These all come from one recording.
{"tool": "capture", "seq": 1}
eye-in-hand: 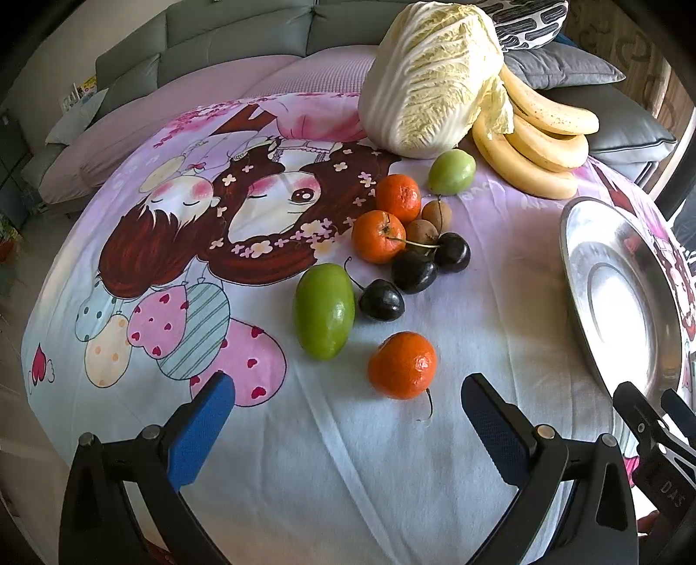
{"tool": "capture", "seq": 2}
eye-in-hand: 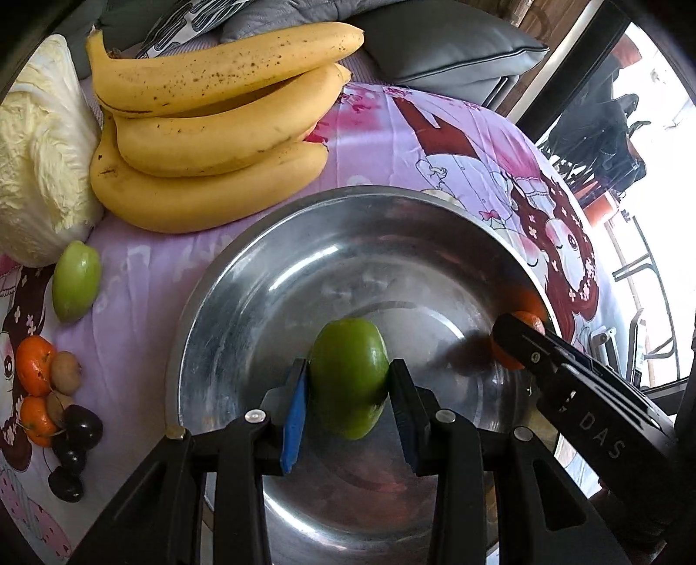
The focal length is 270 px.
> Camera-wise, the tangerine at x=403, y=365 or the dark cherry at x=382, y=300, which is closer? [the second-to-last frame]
tangerine
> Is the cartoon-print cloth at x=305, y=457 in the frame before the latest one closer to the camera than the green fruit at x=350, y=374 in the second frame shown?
No
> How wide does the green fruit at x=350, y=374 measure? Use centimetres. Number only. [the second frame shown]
3.4
